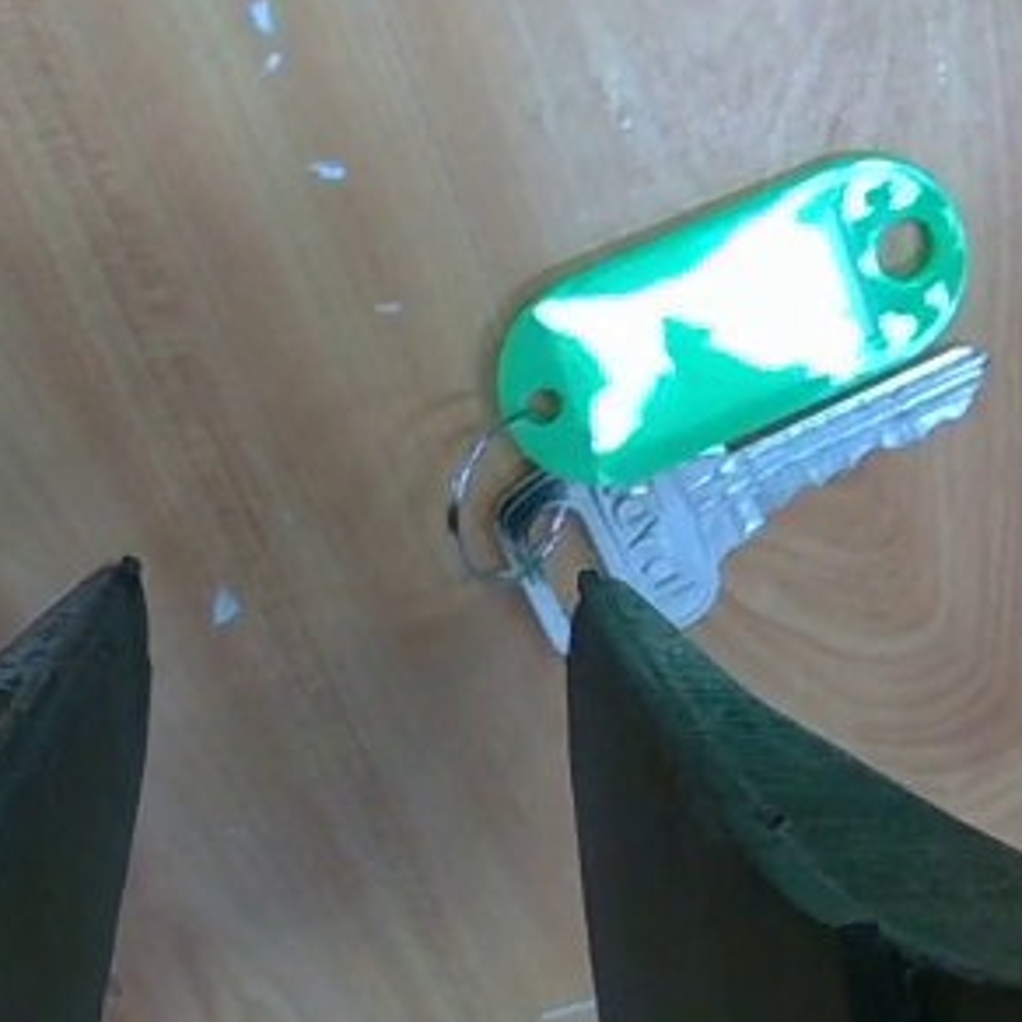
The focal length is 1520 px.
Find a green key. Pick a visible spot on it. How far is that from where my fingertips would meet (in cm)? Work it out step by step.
Where the fingertips would meet: at (359, 605), depth ≈ 14.9 cm
Green key: at (775, 299), depth ≈ 15.1 cm
Forward = object depth - fingertip depth = 15.1 - 14.9 = 0.2 cm
Right of the fingertips ≈ 4.1 cm
Down from the fingertips ≈ -3.0 cm
Total distance = √(forward² + right² + down²) = √(0.2² + 4.1² + (-3.0)²) = 5.1 cm
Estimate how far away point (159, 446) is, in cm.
15.5
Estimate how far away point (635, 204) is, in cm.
15.0
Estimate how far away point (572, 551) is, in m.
0.162
